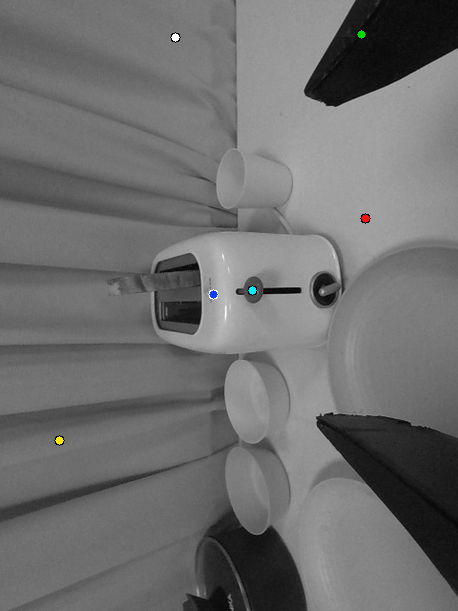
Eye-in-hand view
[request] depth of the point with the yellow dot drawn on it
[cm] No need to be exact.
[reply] 46 cm
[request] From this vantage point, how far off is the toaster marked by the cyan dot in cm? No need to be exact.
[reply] 35 cm
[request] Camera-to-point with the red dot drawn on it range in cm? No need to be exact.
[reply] 41 cm
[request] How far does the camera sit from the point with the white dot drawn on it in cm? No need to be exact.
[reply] 55 cm
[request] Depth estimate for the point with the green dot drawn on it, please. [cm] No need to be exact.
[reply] 7 cm
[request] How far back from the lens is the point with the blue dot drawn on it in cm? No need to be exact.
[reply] 37 cm
